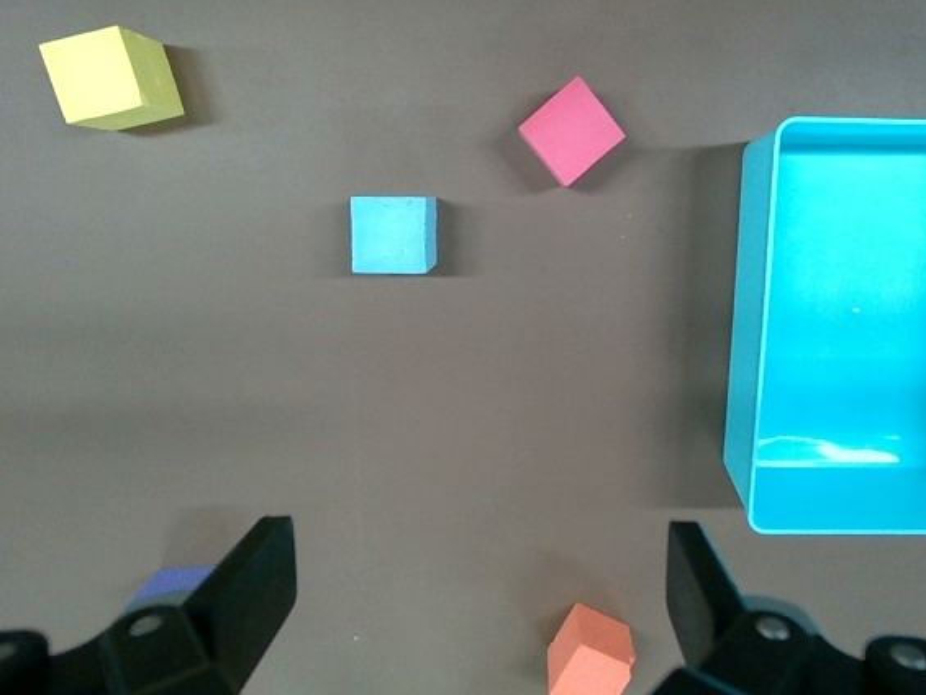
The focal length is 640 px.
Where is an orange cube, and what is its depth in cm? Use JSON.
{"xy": [592, 651], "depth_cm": 57.3}
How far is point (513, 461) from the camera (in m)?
0.601
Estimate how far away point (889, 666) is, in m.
0.093
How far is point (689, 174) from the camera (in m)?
0.554
